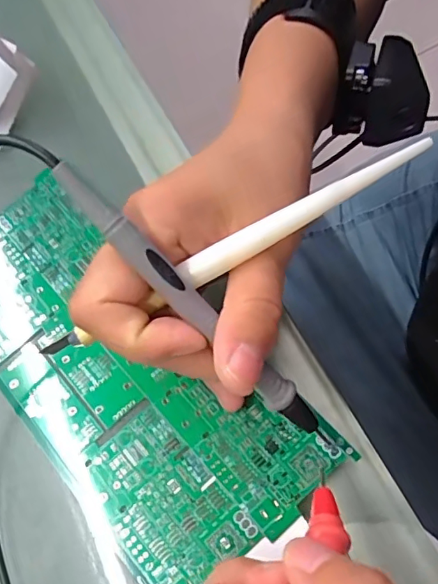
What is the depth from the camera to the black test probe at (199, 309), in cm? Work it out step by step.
Edge pixels: (55, 165), (328, 442)
Real size across the line of sight ≈ 13.7 cm
Apparent size = √((328 − 55)² + (442 − 165)²) = 389 px
Focal length ≈ 510 px
Distance = focal length × real size / apparent size = 510 × 13.7 / 389 = 18.0 cm
